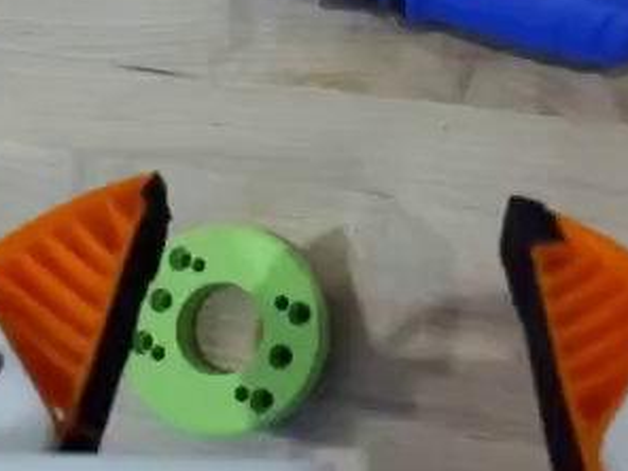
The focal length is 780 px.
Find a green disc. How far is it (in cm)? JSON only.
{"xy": [213, 402], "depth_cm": 31.6}
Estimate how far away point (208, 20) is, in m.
0.375
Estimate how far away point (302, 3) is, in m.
0.369
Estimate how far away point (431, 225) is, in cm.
33.6
